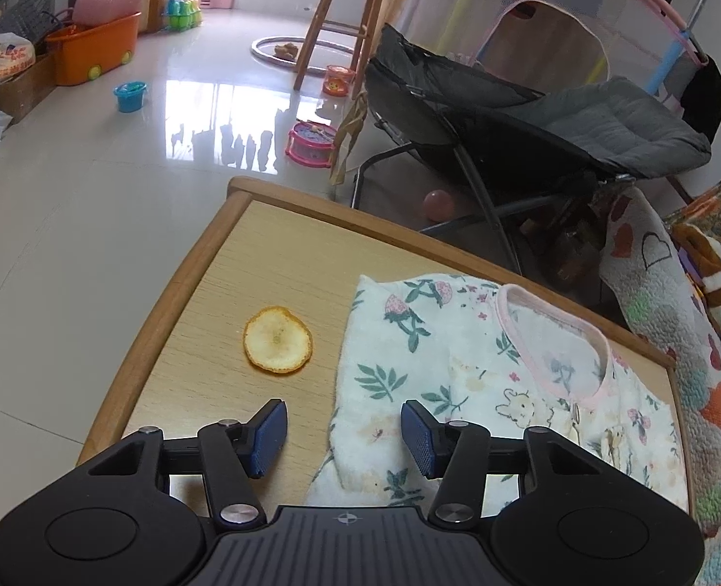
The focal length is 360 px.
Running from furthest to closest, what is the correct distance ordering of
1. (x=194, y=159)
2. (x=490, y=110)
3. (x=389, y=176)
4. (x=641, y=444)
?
(x=389, y=176)
(x=194, y=159)
(x=490, y=110)
(x=641, y=444)

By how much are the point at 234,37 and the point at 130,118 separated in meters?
1.47

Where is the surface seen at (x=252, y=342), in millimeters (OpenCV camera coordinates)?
(-54, 25, 176)

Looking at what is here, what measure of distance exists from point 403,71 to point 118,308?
0.89 meters

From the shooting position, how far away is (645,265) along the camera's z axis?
78.7 cm

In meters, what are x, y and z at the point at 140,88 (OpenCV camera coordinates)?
(-0.829, -0.811, 1.049)

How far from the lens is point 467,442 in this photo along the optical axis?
0.290ft

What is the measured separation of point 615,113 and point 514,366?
971 millimetres

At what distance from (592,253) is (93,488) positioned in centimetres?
127.3

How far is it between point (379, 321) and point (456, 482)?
12.6 centimetres

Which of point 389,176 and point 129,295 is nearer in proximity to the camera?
point 129,295

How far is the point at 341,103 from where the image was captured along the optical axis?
1.51 metres

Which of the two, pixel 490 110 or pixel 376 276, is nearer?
pixel 376 276

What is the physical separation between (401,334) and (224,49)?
2.37 m

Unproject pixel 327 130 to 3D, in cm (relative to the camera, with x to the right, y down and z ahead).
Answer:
(-10.5, -54.6, 113.3)

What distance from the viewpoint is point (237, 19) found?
7.931 ft

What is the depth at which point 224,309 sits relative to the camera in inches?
7.47

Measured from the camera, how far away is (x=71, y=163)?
85.6cm

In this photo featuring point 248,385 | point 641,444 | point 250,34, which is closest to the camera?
point 248,385

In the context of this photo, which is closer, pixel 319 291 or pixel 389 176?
pixel 319 291

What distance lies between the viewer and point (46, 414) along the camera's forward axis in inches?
17.88

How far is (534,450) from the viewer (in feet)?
0.26

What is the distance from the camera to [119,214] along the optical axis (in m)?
0.79
